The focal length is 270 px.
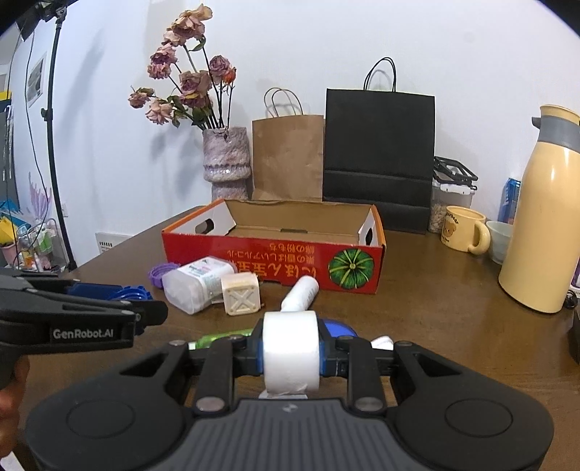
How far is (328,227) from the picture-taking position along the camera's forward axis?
22.18 inches

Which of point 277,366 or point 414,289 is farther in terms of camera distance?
point 414,289

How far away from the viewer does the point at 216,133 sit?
2.052ft

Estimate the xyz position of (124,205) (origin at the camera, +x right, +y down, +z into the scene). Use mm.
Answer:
(-745, -253, 1014)

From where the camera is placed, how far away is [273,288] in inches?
14.66

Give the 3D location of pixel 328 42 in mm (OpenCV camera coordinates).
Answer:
(101, -597, 547)

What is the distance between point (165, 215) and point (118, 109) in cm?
53.2

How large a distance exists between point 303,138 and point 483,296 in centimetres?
54.4

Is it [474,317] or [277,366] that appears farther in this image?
[474,317]

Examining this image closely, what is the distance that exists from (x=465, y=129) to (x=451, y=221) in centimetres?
29.7

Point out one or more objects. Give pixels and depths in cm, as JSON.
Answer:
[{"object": "white tape roll", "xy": [291, 348], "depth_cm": 10.1}]

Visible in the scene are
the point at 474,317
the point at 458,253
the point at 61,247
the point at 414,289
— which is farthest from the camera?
the point at 61,247

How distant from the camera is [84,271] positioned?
0.423 m

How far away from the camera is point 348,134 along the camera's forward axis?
21.97 inches

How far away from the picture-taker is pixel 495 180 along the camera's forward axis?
1.849 ft

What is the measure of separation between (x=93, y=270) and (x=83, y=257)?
4.117ft

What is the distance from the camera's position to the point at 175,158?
844 mm

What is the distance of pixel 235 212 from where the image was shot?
0.597 metres
